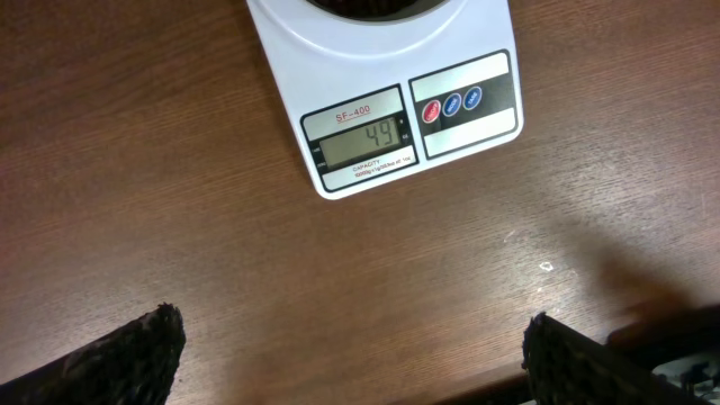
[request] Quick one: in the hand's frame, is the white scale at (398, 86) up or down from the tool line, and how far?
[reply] 1.4 inches up.
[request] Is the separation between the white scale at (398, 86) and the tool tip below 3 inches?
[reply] No.
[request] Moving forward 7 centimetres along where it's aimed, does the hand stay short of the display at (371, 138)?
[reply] Yes.
